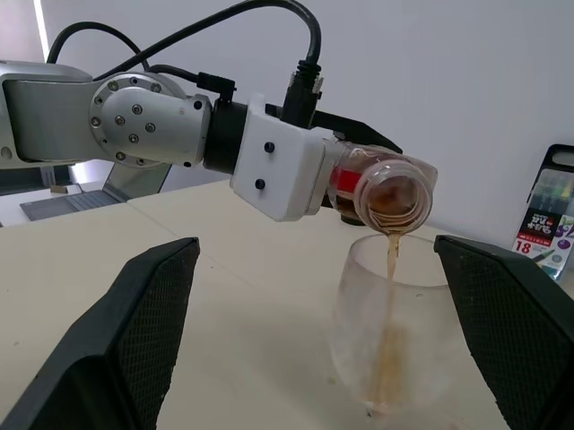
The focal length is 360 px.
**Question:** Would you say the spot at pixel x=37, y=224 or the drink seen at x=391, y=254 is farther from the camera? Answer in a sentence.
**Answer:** From the camera's viewpoint, the farther of the spot at pixel x=37, y=224 and the drink seen at x=391, y=254 is the spot at pixel x=37, y=224.

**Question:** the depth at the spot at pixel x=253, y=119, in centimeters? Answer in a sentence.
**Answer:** In this image, the depth of the spot at pixel x=253, y=119 is roughly 19.9 cm.

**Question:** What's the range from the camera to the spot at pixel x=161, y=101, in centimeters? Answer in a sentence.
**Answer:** The spot at pixel x=161, y=101 is at a depth of 21.3 cm.

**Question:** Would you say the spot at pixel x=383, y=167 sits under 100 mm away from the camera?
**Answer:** no

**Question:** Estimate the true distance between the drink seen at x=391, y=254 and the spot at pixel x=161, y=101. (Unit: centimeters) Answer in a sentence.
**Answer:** The distance separating the drink seen at x=391, y=254 and the spot at pixel x=161, y=101 is roughly 16.3 cm.

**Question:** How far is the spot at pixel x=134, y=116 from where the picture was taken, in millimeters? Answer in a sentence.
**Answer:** The camera is separated from the spot at pixel x=134, y=116 by 212 mm.

